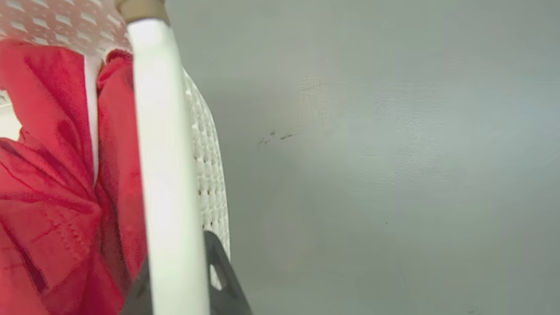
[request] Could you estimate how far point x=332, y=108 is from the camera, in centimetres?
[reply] 35.5
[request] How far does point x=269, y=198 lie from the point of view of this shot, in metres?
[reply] 0.364
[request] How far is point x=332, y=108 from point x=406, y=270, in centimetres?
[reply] 15.5
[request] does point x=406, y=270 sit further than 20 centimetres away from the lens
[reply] yes
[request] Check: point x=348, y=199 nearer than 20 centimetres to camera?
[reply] no
